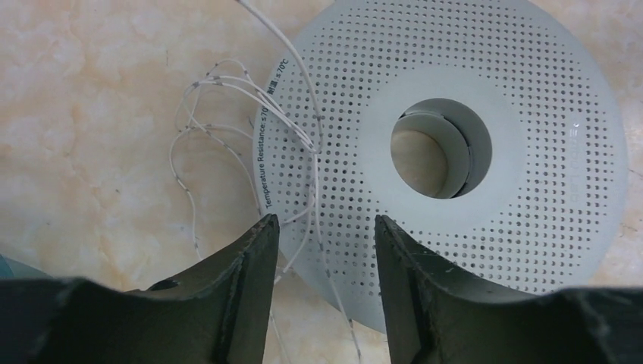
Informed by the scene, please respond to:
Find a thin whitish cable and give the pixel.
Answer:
[241, 88]

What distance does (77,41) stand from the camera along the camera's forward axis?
0.806 feet

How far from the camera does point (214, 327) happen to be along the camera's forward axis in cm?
6.8

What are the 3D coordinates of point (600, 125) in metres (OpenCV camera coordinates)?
(0.147, -0.030, 0.175)

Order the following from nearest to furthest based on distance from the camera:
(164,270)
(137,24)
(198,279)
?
(198,279) < (164,270) < (137,24)

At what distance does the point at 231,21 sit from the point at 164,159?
0.380 feet

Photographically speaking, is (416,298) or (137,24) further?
(137,24)

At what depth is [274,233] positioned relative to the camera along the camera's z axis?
0.438ft

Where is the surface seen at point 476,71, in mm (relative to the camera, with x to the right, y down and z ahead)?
(81, -60, 177)

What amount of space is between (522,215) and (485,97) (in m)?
0.065

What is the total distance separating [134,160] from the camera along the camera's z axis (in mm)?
236

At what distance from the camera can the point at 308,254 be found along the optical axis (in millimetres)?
164

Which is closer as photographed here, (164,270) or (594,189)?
(594,189)

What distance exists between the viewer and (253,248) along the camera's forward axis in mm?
104

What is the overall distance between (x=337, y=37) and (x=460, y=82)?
0.233 ft

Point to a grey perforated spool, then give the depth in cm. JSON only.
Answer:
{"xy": [530, 151], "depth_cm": 17.2}

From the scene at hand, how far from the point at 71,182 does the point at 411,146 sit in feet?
0.809

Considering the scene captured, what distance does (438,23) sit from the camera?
18.0cm

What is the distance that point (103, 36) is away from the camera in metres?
0.247
